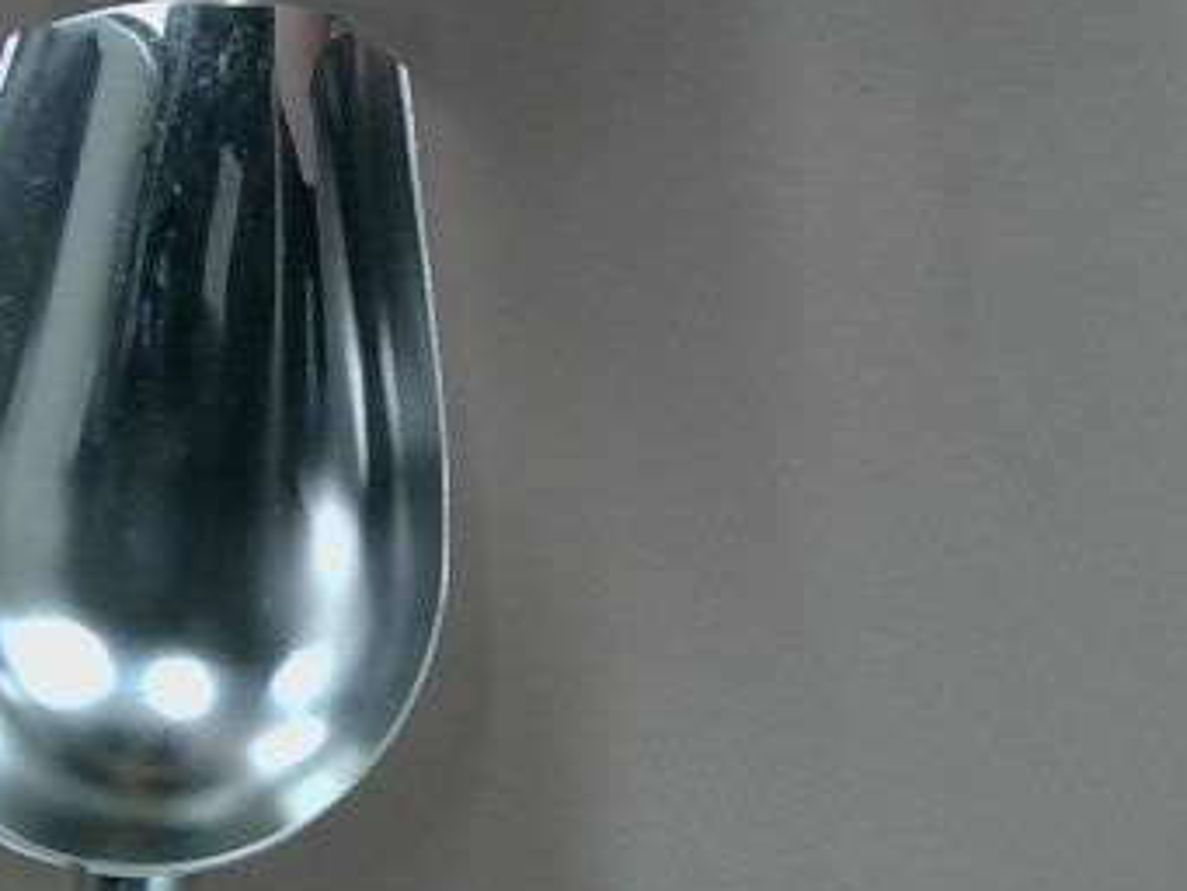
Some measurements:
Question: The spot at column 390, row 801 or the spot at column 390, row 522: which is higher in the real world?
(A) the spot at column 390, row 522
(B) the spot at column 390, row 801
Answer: A

